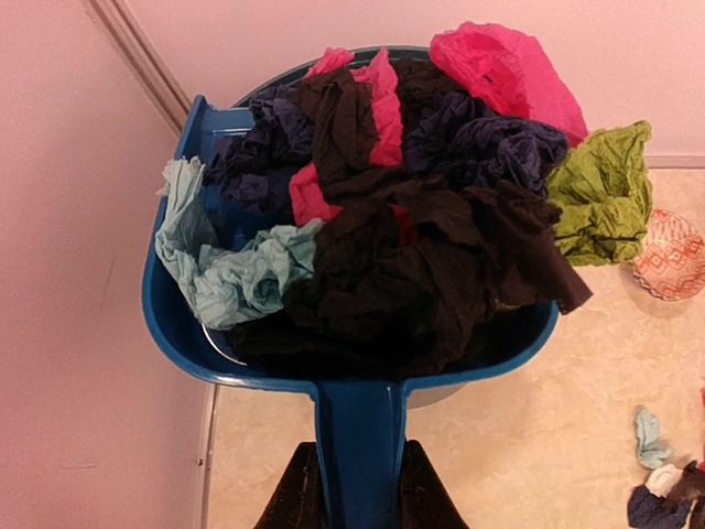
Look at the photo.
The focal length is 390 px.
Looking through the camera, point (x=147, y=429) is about 38.0 centimetres away.
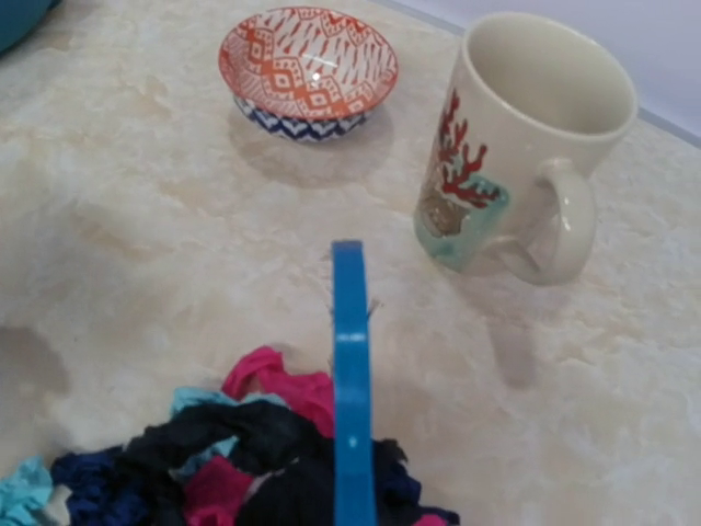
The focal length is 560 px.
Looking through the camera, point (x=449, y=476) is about 28.2 centimetres away.
